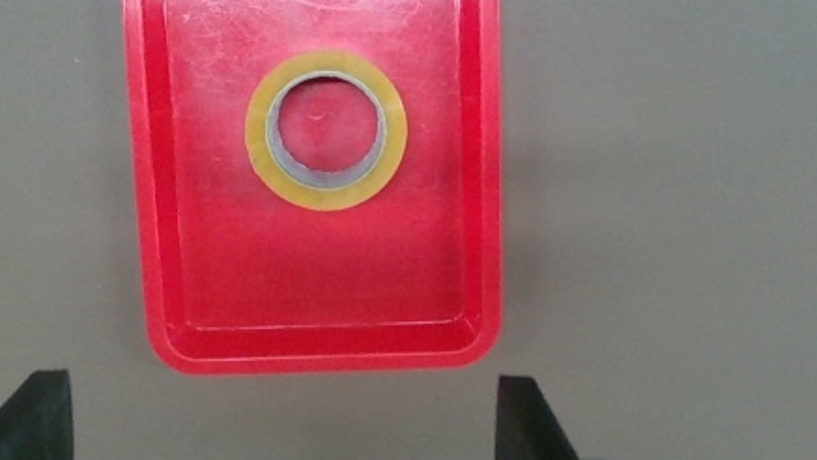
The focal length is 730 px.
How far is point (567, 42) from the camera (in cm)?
53.7
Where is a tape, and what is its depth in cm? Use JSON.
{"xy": [326, 131], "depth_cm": 54.9}
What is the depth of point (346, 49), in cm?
54.0
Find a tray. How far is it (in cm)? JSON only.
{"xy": [154, 146], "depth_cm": 52.7}
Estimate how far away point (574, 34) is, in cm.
53.6
